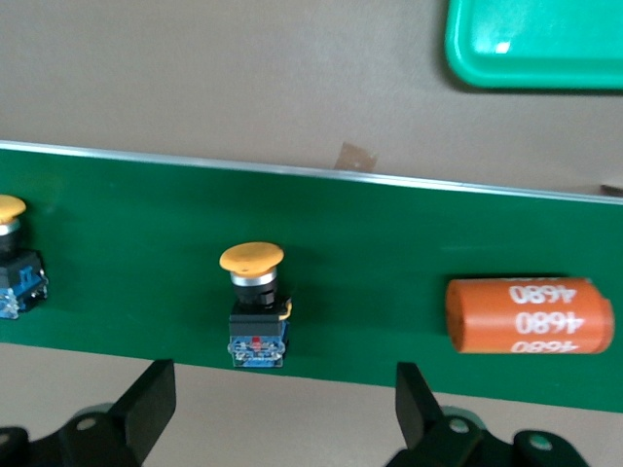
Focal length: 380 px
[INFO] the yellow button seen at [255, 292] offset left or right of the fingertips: left: 2.5 centimeters
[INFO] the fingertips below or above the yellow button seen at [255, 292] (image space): below
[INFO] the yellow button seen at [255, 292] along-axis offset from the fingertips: 7.3 centimeters
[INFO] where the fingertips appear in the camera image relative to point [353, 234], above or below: below
